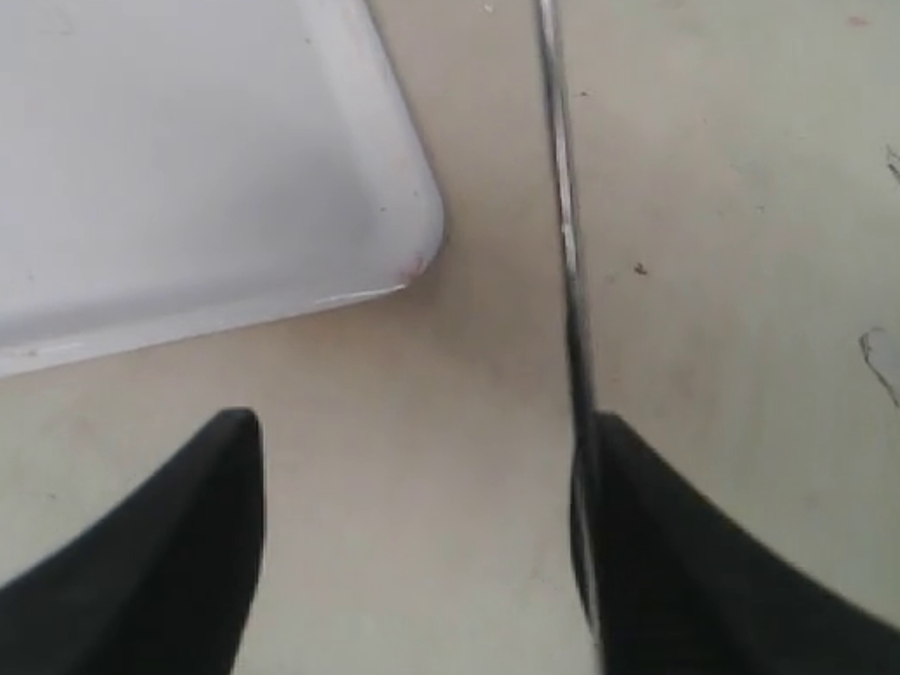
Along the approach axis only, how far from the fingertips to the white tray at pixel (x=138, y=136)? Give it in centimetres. 13.9 cm
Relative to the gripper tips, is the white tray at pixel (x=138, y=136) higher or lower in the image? Higher
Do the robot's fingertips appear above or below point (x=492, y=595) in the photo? Above
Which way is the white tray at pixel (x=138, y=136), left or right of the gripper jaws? Left
